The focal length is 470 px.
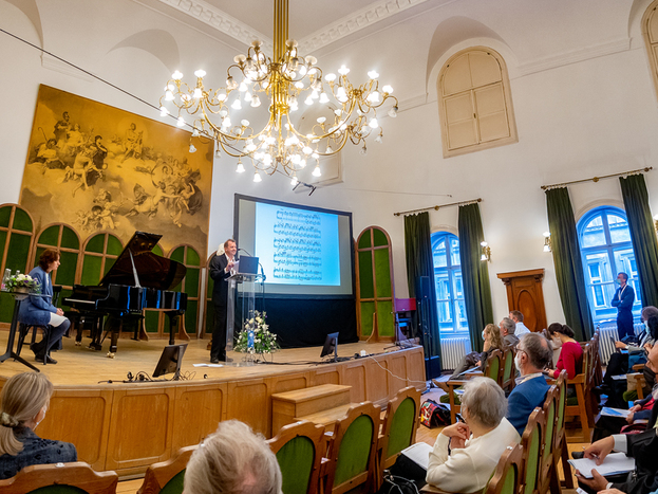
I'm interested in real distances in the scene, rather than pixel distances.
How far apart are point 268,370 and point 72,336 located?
3.86 m

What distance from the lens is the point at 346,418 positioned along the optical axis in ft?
8.00

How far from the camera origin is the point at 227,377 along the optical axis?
4361 millimetres

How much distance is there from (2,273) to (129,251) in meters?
3.06

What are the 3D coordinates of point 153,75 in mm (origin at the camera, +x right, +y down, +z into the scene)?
(-3621, -3526, 9454)

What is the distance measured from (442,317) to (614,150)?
463 cm

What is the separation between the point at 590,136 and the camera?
29.9ft

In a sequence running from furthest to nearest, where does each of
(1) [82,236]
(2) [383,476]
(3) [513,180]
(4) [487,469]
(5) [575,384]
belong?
1. (3) [513,180]
2. (1) [82,236]
3. (5) [575,384]
4. (2) [383,476]
5. (4) [487,469]

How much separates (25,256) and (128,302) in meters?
3.37

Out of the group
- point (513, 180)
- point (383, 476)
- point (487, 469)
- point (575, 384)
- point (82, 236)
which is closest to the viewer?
point (487, 469)

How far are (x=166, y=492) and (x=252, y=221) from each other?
322 inches

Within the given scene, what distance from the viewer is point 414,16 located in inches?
399

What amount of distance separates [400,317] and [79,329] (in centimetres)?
579

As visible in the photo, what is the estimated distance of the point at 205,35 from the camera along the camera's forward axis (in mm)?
9976

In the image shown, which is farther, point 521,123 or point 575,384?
point 521,123

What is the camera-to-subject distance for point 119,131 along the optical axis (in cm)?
868

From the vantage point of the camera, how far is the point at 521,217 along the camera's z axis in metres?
9.46

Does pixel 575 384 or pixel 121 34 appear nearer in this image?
pixel 575 384

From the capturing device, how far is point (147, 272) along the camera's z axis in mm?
5875

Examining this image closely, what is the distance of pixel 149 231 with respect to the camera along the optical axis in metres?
8.75

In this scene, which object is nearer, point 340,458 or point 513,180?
point 340,458

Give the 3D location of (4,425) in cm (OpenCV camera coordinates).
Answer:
(-125, 68, 178)

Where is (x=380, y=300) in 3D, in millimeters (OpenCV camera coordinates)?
(1099, 1156, 10262)
